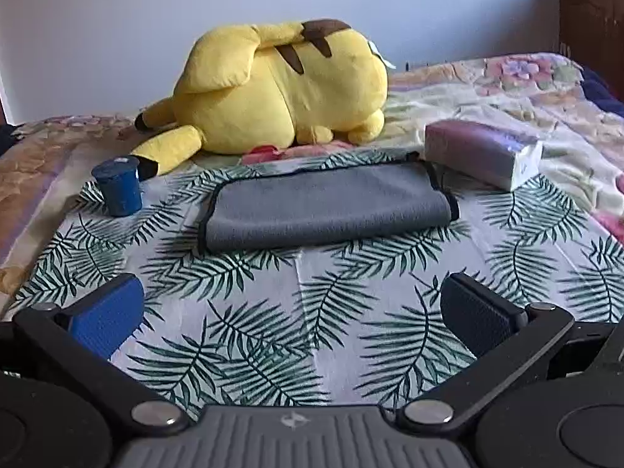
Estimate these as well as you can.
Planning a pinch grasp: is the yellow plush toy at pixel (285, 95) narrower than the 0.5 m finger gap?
yep
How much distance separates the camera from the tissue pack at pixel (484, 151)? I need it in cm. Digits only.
58.9
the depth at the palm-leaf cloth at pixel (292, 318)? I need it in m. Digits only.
0.406
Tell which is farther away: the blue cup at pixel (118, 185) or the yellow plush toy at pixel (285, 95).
yellow plush toy
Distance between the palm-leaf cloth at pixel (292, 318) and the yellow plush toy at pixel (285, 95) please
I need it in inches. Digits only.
19.0
